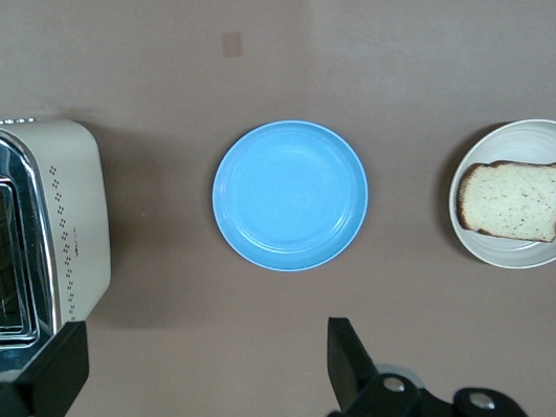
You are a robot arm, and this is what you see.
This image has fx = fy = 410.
Is the toaster located at (17, 183) in the direction the gripper goes when it moves right in the camera image?
A) yes
B) no
Answer:
B
Suppose the toaster located at (17, 183) was the goal and the gripper had been traveling to the right as the camera sees it. Has it overshot or stopped short?
A) stopped short
B) overshot
Answer:
B
